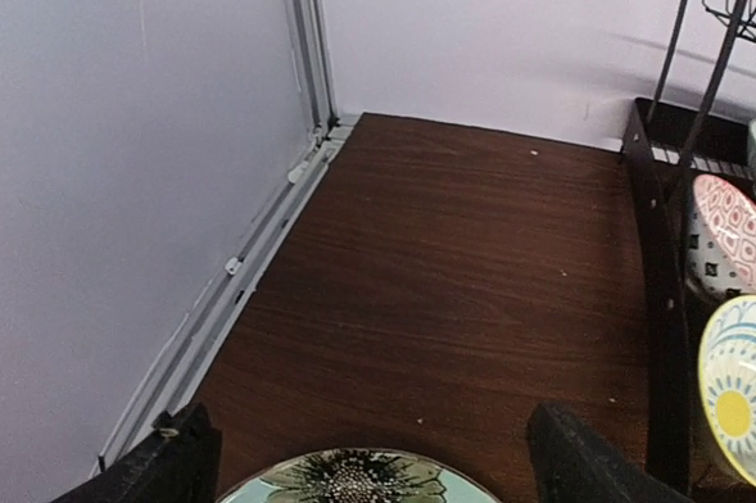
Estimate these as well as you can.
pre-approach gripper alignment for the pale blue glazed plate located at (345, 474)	Left 0.6 in, down 5.3 in.
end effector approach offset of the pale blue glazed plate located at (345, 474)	2.5 in.
